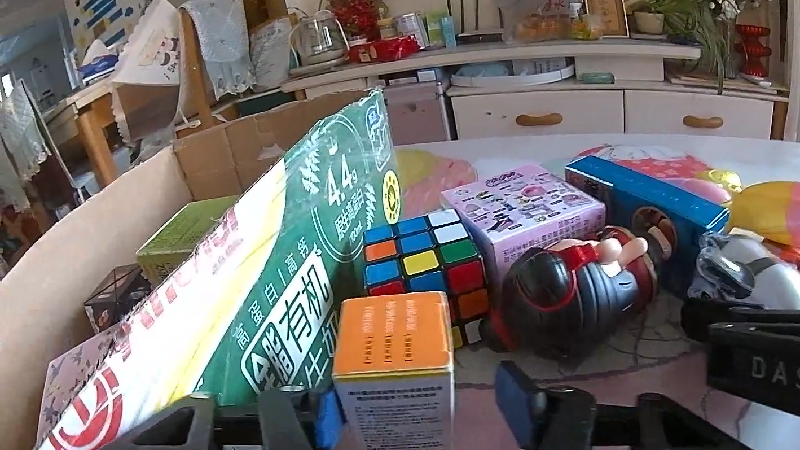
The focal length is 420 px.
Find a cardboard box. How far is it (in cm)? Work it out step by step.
Position in the image: (393, 372)
Opposite edges: (335, 386), (454, 383)
Size in pixels = sqrt((454 - 335)**2 + (386 - 383)**2) = 119 px
True size ~ 3.1 cm
Depth = focal length * true size / size in pixels = 420 * 3.1 / 119 = 10.9 cm
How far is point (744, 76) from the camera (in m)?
0.957
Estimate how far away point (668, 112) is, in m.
1.018
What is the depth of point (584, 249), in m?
0.148
